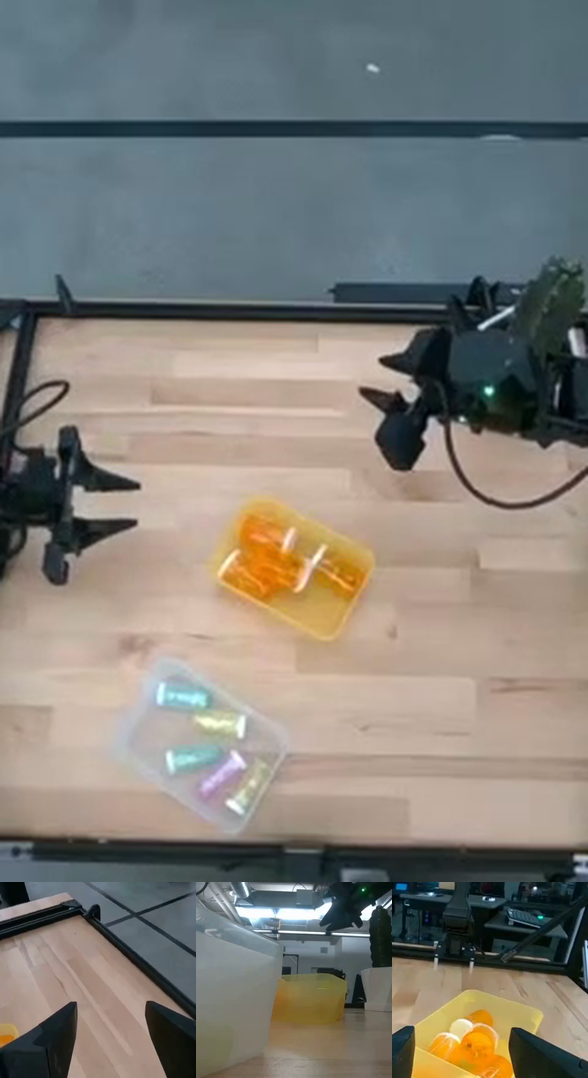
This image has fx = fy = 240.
[request] For this image, is the camera closer to the spot at pixel (524,993) or not, when compared with the spot at pixel (555,953)? (yes/no)
[reply] yes
[request] Checking: how far is the spot at pixel (547,1028) from my camera right now?
[reply] 477 mm
[request] the camera and the spot at pixel (423,958) less than 2000 mm apart? (yes/no)
[reply] yes
[request] So how far away from us is the spot at pixel (442,951) in this picture?
[reply] 751 mm
[request] The spot at pixel (446,958) is how far from the camera?
[reply] 741 mm
